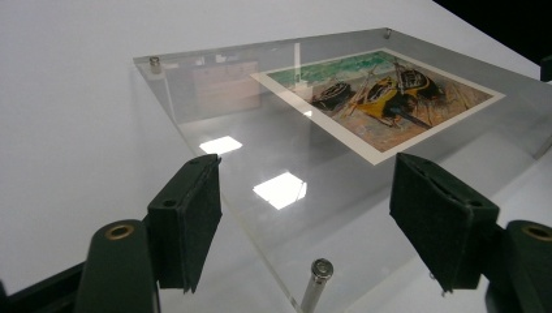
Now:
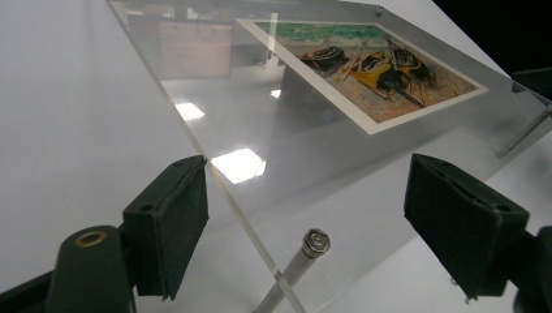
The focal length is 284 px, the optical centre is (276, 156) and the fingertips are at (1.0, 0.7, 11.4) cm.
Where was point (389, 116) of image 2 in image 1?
[394, 143]
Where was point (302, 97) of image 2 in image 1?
[311, 138]
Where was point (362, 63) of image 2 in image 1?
[368, 93]
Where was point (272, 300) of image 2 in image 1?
out of view
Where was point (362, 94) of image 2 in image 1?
[367, 126]
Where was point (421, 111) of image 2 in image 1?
[427, 132]
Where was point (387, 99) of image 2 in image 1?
[392, 126]
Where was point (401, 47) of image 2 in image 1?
[409, 68]
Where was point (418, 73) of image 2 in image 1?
[426, 93]
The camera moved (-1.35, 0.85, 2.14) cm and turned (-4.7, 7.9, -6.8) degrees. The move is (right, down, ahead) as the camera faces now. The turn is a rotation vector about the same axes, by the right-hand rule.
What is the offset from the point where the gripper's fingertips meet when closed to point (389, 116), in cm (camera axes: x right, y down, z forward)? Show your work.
Same point in image 1: (394, 143)
Lens distortion: small
Without the rotation = (394, 143) rotated by (4.7, -7.9, 6.8) degrees = (353, 132)
Parallax in x = 353 − 389 = -36 px
Pixels from centre = 353 − 276 = 77 px
Depth = (focal length × move right − pixels from centre × move ahead) / parallax = (284 × (-1.35) − 77 × 2.14) / (-36) = (-383.4 − 164.78) / (-36) = -548.18 / (-36) = 15.2 cm
Right of the camera = (x − centre x) × depth / focal length = (389 − 276) × 15.2 / 284 = 6.0 cm
Down from the camera = (y − centre y) × depth / focal length = (116 − 156) × 15.2 / 284 = -2.1 cm
From the fingertips = (right, down, depth) − fingertips = (6.0, -2.1, 15.2) − (1.0, 0.7, 11.4) = (5.0, -2.8, 3.8) cm
Would closing now pinch that exact spot? no
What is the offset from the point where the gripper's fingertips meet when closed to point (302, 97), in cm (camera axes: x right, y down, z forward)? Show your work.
Same point in image 1: (311, 138)
Lens distortion: small
Without the rotation = (311, 138) rotated by (4.7, -7.9, 6.8) degrees = (275, 117)
Parallax in x = 275 − 302 = -27 px
Pixels from centre = 275 − 276 = -1 px
Depth = (focal length × move right − pixels from centre × move ahead) / parallax = (284 × (-1.35) − (-1) × 2.14) / (-27) = (-383.4 − (-2.14)) / (-27) = -381.26 / (-27) = 14.1 cm
Right of the camera = (x − centre x) × depth / focal length = (302 − 276) × 14.1 / 284 = 1.3 cm
Down from the camera = (y − centre y) × depth / focal length = (97 − 156) × 14.1 / 284 = -2.9 cm
From the fingertips = (right, down, depth) − fingertips = (1.3, -2.9, 14.1) − (1.0, 0.7, 11.4) = (0.3, -3.6, 2.7) cm
Would closing now pinch that exact spot? no
